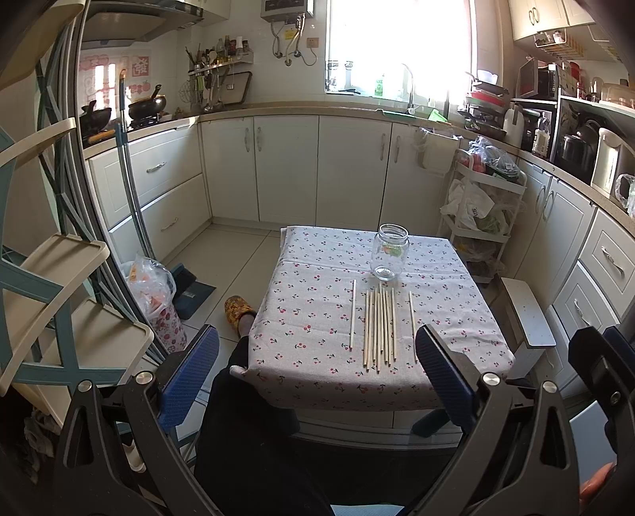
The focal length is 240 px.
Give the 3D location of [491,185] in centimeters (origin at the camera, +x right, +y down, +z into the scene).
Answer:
(78.1, -32.2, 84.4)

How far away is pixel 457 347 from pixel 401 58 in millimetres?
1852

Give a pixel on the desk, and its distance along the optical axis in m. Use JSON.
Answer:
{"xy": [302, 318], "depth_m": 0.460}

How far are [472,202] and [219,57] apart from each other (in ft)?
6.304

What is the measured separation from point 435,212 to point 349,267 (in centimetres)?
90.0

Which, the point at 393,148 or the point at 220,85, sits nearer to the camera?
the point at 393,148

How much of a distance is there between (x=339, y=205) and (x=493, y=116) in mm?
1151

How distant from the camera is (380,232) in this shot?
0.526m

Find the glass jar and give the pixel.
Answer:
[390,251]

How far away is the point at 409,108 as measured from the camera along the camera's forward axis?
126.6cm

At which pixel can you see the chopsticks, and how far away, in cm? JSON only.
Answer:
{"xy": [379, 328], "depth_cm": 44.3}

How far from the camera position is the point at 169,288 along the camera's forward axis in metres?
0.703

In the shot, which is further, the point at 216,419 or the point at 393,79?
the point at 393,79

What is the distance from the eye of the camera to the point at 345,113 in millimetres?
1066

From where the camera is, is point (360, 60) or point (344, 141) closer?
point (344, 141)

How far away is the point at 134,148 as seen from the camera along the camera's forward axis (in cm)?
80.7

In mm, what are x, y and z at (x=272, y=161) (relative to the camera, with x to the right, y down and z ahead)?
(-244, -546, 1293)

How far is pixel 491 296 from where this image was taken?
108.5 centimetres

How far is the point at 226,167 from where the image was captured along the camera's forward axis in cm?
136.4

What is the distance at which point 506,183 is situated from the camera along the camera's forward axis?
821 millimetres
